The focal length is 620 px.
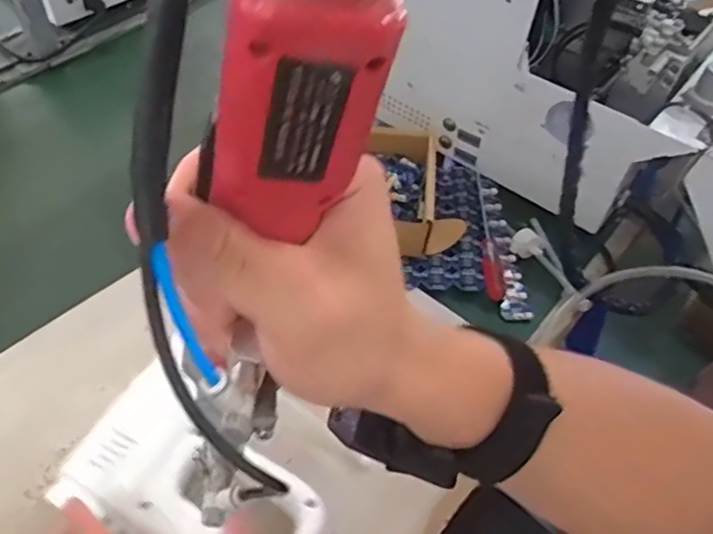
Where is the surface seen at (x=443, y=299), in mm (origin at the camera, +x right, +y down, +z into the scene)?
(82, 29, 596)

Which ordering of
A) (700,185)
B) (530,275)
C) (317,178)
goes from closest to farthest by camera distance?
(317,178)
(700,185)
(530,275)

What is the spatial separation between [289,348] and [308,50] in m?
0.091

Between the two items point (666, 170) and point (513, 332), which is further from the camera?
point (666, 170)

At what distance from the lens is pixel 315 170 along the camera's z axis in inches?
6.34

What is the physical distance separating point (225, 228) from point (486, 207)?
52.2 cm

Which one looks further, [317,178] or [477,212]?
[477,212]

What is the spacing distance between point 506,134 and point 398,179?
121mm

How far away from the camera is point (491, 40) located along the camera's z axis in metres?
0.596

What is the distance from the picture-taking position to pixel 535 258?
63.6cm

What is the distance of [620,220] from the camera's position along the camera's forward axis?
0.692 m

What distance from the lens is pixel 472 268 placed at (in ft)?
2.021

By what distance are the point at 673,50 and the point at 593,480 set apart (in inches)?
16.83

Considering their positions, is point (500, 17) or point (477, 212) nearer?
point (500, 17)

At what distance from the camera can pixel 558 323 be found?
603 mm

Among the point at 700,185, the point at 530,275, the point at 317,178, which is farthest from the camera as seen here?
the point at 530,275

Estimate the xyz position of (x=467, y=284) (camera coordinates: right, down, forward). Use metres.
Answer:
(0.106, 0.016, 0.605)

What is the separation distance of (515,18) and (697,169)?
0.205 meters

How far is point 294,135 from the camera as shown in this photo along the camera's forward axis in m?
0.151

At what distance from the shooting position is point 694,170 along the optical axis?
0.542 metres

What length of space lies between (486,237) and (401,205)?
92 mm

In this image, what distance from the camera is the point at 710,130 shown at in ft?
1.806

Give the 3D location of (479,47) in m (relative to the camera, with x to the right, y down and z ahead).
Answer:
(0.122, -0.219, 0.610)
